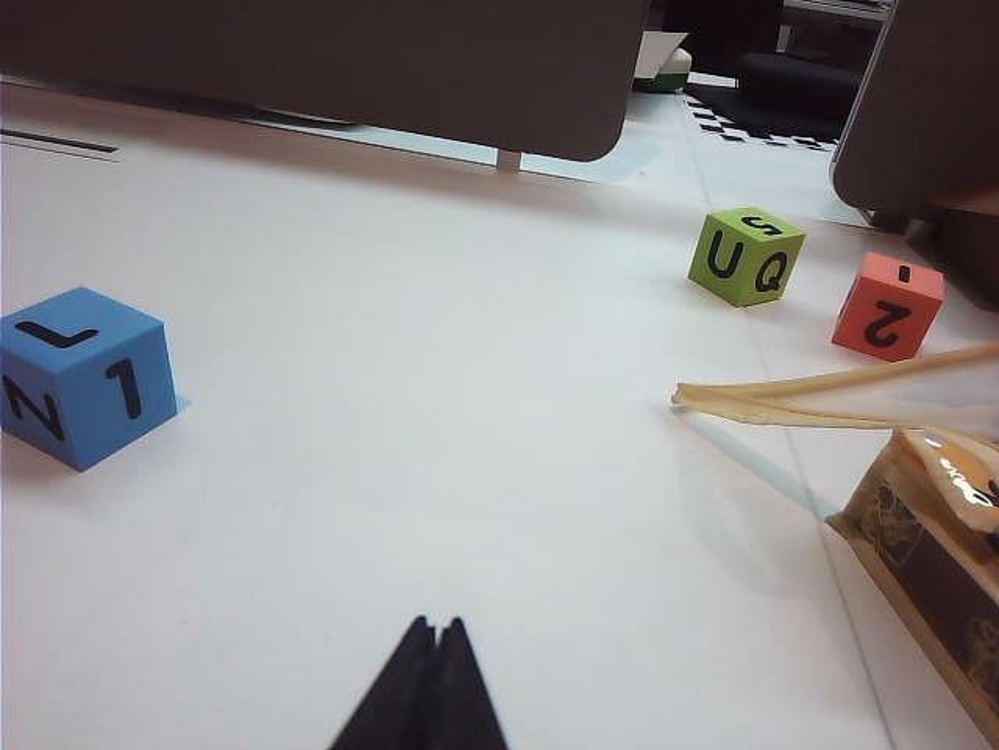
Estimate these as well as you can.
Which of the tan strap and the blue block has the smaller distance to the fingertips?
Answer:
blue block
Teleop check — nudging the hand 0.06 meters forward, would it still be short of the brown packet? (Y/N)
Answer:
Y
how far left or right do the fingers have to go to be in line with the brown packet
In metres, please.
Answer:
right 0.169
